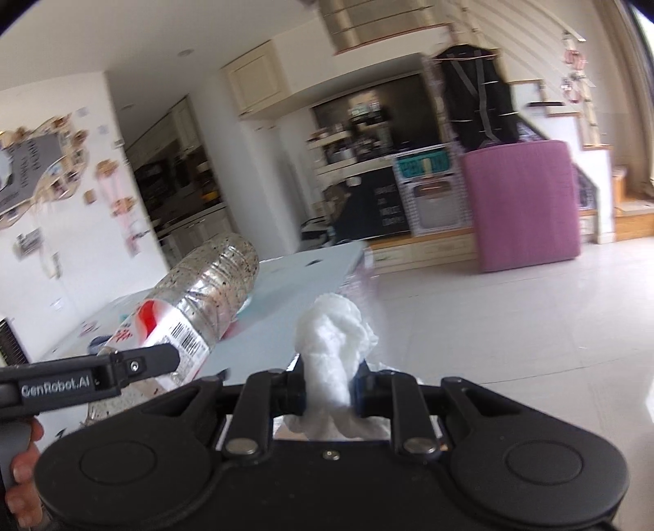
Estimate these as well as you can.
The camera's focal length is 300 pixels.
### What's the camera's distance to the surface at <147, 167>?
Judging by eye, the surface at <147, 167> is 2.84 metres from the camera.

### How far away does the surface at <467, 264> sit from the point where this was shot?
In camera coordinates, the surface at <467, 264> has a depth of 2.02 metres.

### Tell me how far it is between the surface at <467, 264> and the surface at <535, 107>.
The 3D distance between the surface at <467, 264> and the surface at <535, 107> comes to 1.22 metres.

